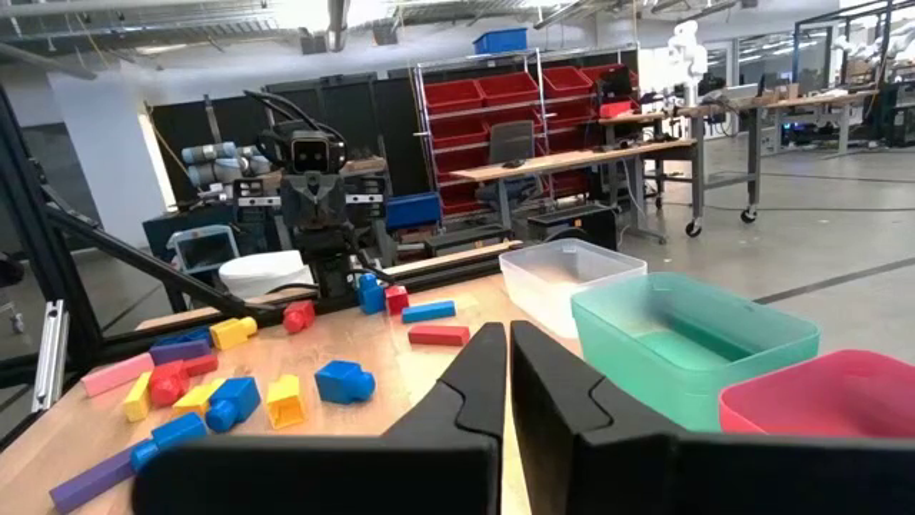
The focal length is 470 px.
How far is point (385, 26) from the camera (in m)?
4.683
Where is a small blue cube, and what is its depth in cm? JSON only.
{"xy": [345, 384], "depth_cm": 46.3}
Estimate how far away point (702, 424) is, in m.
0.339
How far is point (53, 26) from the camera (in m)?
3.874
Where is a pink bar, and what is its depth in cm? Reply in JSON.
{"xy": [125, 371], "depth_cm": 58.9}
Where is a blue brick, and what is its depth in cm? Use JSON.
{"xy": [233, 401], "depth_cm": 45.8}
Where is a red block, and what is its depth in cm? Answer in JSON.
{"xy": [433, 335], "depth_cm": 57.1}
